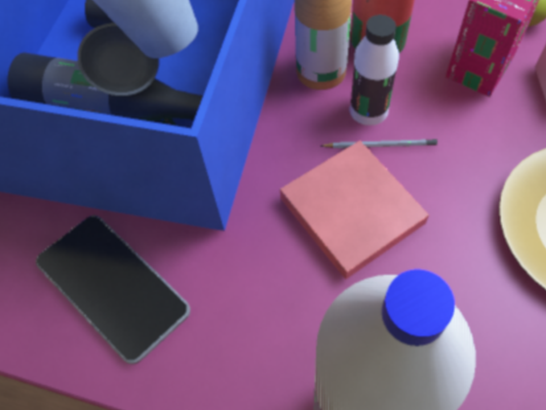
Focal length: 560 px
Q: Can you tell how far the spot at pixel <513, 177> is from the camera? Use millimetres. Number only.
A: 599
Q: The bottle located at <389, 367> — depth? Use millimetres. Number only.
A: 260
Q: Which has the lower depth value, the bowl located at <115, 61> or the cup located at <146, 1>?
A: cup
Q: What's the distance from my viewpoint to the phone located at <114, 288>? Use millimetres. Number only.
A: 575
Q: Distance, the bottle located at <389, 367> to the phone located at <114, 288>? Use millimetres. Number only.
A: 378
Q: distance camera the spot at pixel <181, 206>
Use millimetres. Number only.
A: 580
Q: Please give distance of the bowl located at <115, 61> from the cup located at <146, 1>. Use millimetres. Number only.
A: 115
